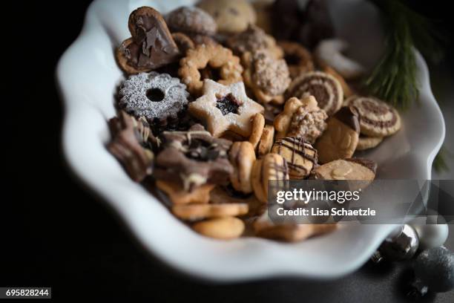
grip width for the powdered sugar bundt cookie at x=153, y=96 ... 47 mm.
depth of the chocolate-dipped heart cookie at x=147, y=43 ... 476 mm.
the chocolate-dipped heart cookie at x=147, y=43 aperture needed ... 46 mm.
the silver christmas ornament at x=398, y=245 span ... 35 mm.
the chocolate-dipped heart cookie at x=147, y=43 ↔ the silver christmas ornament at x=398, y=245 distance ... 221 mm.
